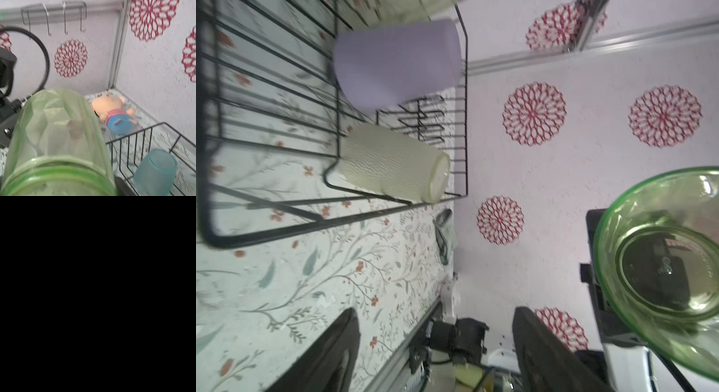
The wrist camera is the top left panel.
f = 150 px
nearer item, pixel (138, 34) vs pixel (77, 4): pixel (77, 4)
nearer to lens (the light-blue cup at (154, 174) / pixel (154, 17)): light-blue cup at (154, 174)
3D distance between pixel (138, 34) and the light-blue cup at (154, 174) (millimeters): 527
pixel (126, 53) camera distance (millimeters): 769
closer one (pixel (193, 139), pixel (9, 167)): pixel (9, 167)
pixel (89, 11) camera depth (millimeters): 631
